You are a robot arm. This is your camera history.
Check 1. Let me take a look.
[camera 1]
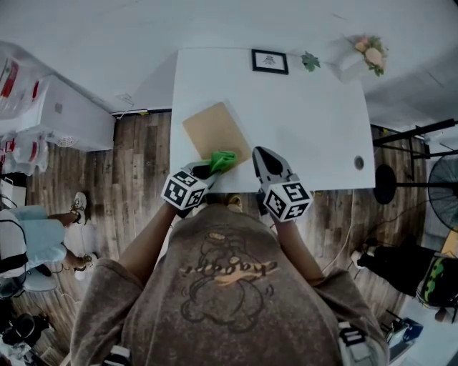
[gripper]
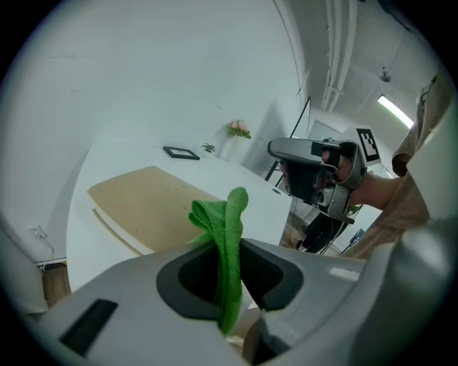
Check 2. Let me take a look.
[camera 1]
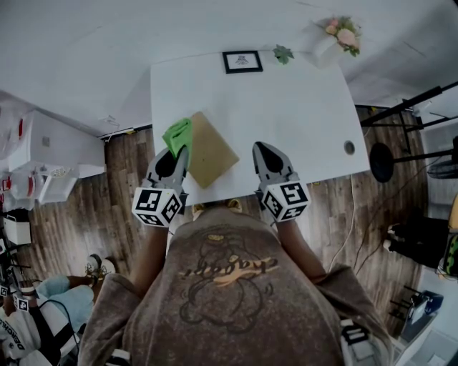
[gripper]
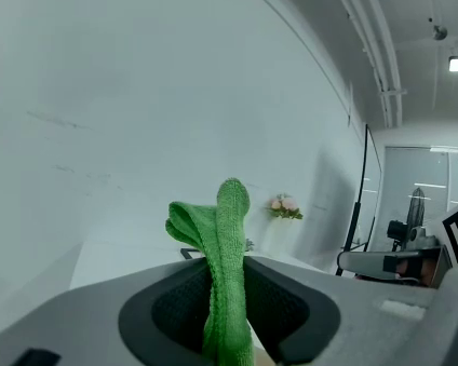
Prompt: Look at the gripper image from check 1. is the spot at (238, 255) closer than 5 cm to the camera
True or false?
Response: false

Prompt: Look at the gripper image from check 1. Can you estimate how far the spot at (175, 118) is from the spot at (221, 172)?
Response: That's roughly 34.8 cm.

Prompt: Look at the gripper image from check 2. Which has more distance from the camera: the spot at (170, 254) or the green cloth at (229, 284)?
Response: The spot at (170, 254) is farther.

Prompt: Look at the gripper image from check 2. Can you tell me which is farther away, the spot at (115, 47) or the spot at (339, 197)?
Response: The spot at (339, 197) is more distant.

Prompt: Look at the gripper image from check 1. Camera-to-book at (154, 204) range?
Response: Estimated at 14.3 cm.

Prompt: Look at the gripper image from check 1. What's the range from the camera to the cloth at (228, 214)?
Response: It's about 10.2 cm away.

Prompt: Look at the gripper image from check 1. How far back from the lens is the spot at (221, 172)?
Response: 52.9 cm.

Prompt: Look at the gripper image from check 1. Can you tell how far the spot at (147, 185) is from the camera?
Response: 16.5 cm, roughly.

